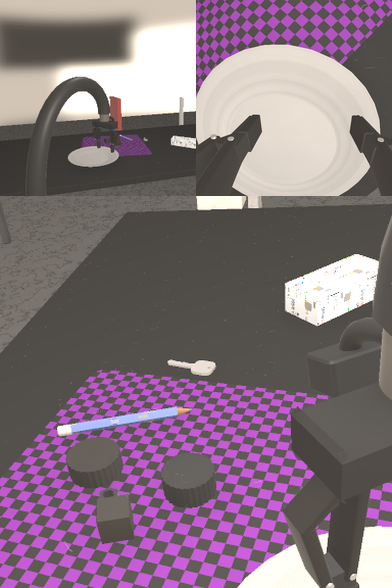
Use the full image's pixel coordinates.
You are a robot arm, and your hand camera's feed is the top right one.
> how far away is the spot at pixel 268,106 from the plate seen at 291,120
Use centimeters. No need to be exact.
3
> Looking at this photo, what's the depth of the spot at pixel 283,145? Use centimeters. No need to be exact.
18
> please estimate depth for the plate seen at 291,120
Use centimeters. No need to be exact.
16
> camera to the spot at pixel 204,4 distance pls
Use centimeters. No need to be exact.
13
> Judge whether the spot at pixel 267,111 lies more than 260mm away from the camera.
nope
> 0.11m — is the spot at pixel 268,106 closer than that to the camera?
nope
